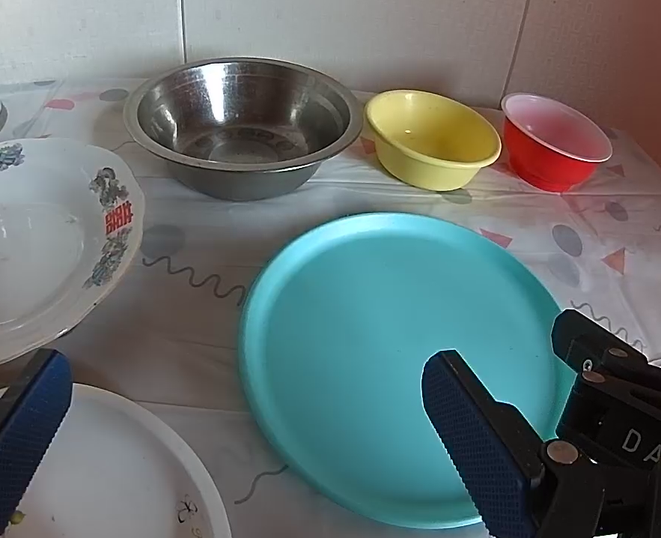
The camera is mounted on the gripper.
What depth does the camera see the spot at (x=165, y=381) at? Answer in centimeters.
22.0
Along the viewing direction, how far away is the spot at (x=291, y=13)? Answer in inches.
16.5
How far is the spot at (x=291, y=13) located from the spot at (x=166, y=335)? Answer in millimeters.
352
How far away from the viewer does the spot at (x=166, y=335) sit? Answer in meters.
0.238
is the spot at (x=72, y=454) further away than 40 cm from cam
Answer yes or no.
no
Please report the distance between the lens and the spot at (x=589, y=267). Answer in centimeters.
32.6
